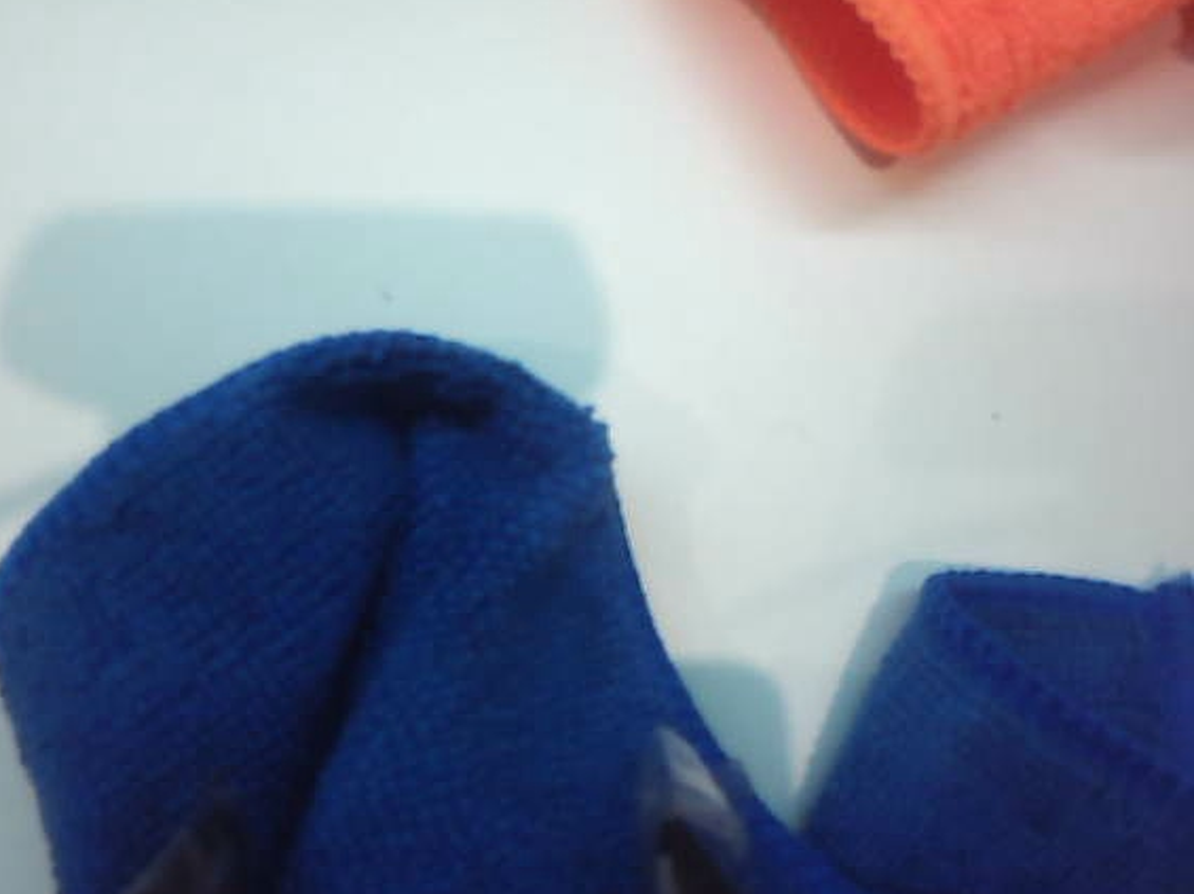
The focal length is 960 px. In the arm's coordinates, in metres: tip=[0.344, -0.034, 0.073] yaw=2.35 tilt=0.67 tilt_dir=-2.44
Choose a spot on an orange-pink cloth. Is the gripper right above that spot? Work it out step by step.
Orange-pink cloth: at (941, 39)
Where the gripper would land: (442, 838)
Gap right in the picture ≈ 0.060 m
Gap up in the picture ≈ 0.098 m
Picture right, in the arm's axes = (cos(yaw), sin(yaw)) = (cos(2.35), sin(2.35)) = (-0.703, 0.711)
Picture up, in the arm's axes = (-sin(yaw), cos(yaw)) = (-0.711, -0.703)
Move = gap right * picture right + gap up * picture up = 0.060 * (-0.703, 0.711) + 0.098 * (-0.711, -0.703) = (-0.112, -0.026) m
New position = tip + move = (0.344, -0.034) + (-0.112, -0.026) = (0.232, -0.060) m
Length of the move = sqrt((-0.112)^2 + (-0.026)^2) = 0.115 m
Lined up (within 0.02 m)? 0.115 >= 0.02, so no
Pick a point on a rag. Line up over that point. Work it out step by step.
Rag: at (372, 671)
Where the gripper would land: (442, 838)
Gap right in the picture ≈ -0.009 m
Gap up in the picture ≈ 0.016 m
Picture right, in the arm's axes = (cos(yaw), sin(yaw)) = (cos(2.35), sin(2.35)) = (-0.703, 0.711)
Picture up, in the arm's axes = (-sin(yaw), cos(yaw)) = (-0.711, -0.703)
Move = gap right * picture right + gap up * picture up = -0.009 * (-0.703, 0.711) + 0.016 * (-0.711, -0.703) = (-0.005, -0.018) m
New position = tip + move = (0.344, -0.034) + (-0.005, -0.018) = (0.339, -0.052) m
Length of the move = sqrt((-0.005)^2 + (-0.018)^2) = 0.019 m
Lined up before moving (within 0.02 m)? 0.019 < 0.02, so yes
